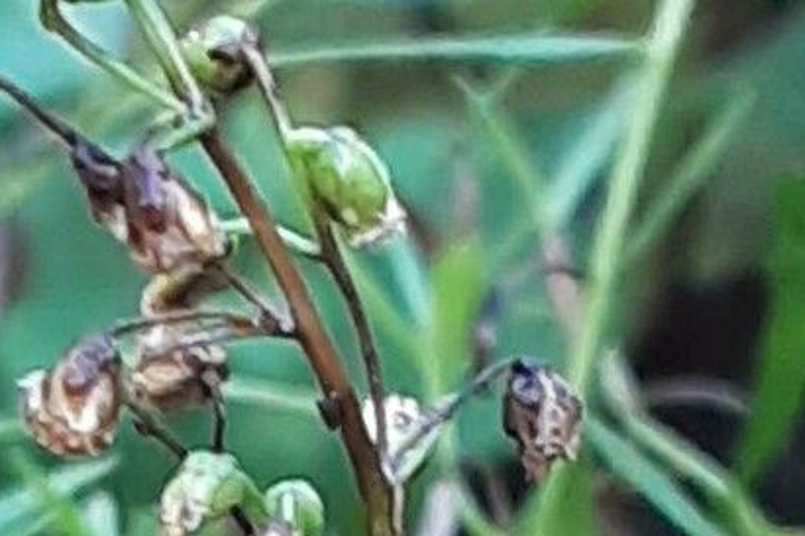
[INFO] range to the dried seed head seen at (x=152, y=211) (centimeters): 10.4
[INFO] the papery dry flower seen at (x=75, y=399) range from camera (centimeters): 10.5
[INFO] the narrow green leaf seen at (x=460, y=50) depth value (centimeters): 14.8
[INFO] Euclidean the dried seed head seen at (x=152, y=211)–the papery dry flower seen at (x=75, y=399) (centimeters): 0.5
